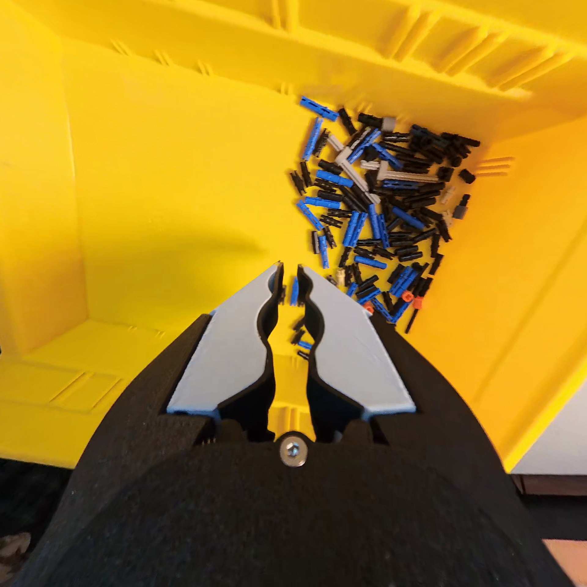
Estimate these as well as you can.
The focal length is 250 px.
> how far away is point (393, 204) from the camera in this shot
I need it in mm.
163mm.
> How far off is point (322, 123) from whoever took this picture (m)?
Roughly 0.149m.
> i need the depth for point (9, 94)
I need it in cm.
Maybe 12.5cm.
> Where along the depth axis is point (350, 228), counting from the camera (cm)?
Approximately 16.5cm.
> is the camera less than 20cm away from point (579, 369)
Yep.
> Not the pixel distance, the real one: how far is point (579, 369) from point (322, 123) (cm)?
About 17.1cm.
